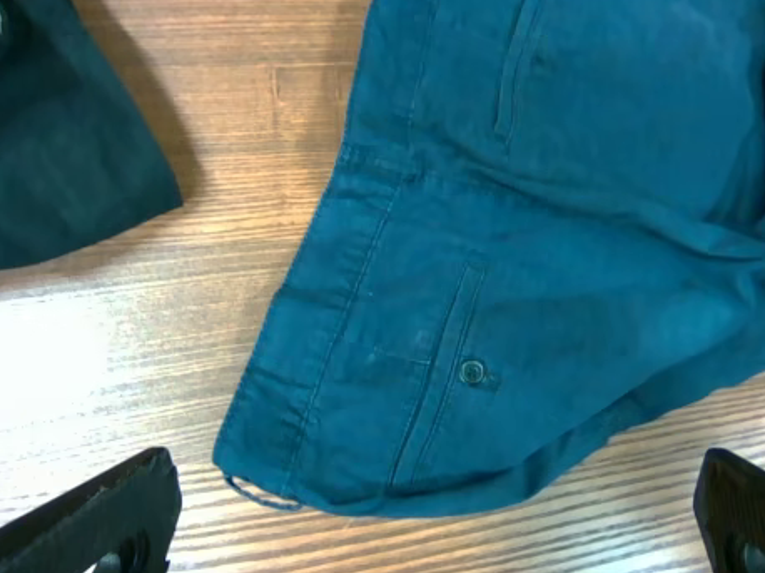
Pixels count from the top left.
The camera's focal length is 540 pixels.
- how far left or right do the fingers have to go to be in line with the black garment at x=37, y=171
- left: 17.7 centimetres
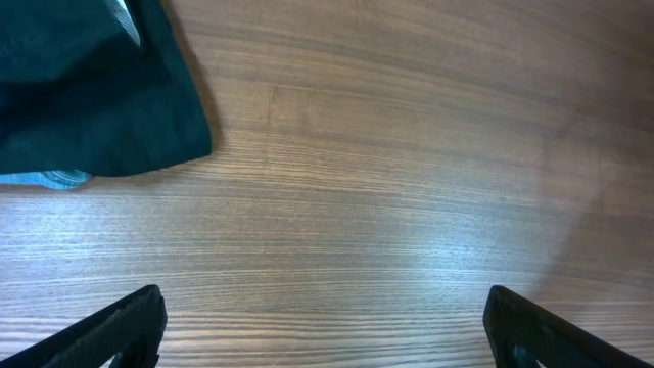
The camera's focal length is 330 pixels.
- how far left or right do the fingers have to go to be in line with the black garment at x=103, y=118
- left: 16.2 centimetres
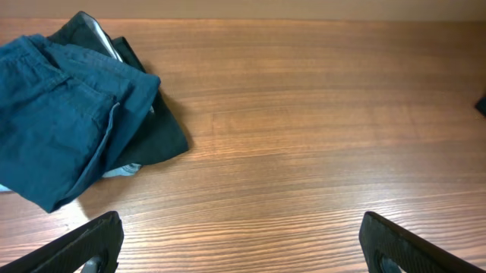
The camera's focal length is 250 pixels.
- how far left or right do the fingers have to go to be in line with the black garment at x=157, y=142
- left: 15.4 centimetres
